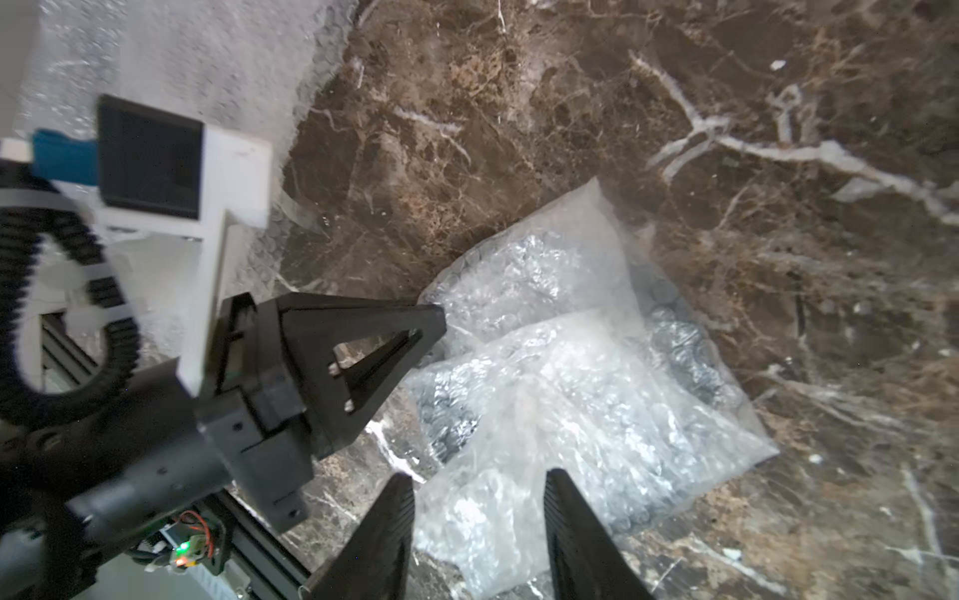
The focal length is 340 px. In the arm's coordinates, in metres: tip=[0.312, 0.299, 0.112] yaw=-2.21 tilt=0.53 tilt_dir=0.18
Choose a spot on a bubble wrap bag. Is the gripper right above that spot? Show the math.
Bubble wrap bag: pixel (574, 373)
Going straight down, the gripper lands at: (541, 390)
Gap right in the picture ≈ 0.015 m
Gap up in the picture ≈ 0.010 m
Picture right, in the arm's axes = (cos(yaw), sin(yaw)) = (cos(-2.21), sin(-2.21)) = (-0.597, -0.803)
Picture up, in the arm's axes = (-sin(yaw), cos(yaw)) = (0.803, -0.597)
Move = gap right × picture right + gap up × picture up = 0.015 × (-0.597, -0.803) + 0.010 × (0.803, -0.597) = (-0.001, -0.018) m
Target = tip + move = (0.312, 0.299) + (-0.001, -0.018) = (0.311, 0.281) m
Length of the move = √((-0.001)² + (-0.018)²) = 0.018 m
Lined up (within 0.02 m)? 0.018 < 0.02, so yes
